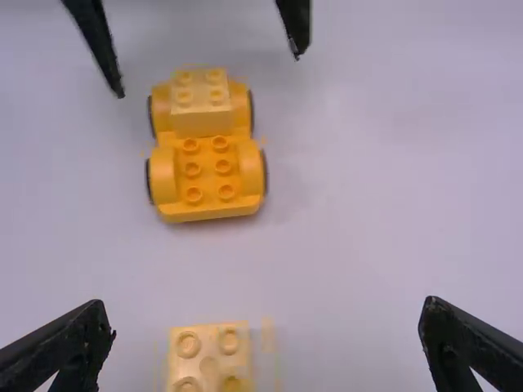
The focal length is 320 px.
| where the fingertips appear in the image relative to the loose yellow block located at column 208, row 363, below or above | Above. |
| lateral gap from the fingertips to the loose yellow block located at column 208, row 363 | 2 centimetres left. |
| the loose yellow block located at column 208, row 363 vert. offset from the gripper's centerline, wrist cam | 4 centimetres down. |
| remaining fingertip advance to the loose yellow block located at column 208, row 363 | 1 centimetre. |
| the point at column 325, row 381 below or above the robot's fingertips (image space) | Below. |
